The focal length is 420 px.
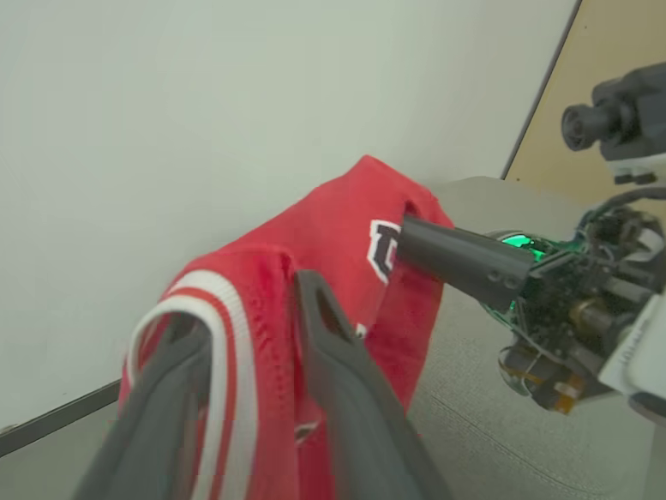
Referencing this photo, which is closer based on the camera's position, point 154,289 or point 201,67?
point 201,67

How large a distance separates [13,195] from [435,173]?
1.097 m

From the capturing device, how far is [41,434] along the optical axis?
1.885 feet

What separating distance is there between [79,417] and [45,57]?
0.546 meters

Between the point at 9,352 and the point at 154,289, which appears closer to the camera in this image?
the point at 9,352

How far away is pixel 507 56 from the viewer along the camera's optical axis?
4.087 ft

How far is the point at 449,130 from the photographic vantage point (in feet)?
3.904

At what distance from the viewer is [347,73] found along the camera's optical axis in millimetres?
729

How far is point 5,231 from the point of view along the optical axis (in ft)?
1.327

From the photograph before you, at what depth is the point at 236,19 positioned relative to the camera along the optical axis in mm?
509

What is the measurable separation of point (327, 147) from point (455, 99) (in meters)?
0.498

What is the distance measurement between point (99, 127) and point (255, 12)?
25.8cm

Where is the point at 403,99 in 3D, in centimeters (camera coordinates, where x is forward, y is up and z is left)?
(91.1, 32.3, -15.0)

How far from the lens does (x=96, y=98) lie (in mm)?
417

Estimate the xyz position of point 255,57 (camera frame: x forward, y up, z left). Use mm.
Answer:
(562, 272, 108)

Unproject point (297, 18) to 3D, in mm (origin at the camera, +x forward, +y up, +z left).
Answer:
(583, 336, 50)

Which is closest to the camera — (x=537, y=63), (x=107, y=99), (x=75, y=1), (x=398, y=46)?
(x=75, y=1)

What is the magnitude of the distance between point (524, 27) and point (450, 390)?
118.7cm

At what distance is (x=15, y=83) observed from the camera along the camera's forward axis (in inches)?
13.71

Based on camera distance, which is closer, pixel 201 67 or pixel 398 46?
pixel 201 67

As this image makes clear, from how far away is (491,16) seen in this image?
1047 mm

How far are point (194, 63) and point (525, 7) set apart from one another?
1070 millimetres

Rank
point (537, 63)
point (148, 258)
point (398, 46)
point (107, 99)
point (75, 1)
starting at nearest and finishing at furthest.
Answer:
point (75, 1) < point (107, 99) < point (148, 258) < point (398, 46) < point (537, 63)
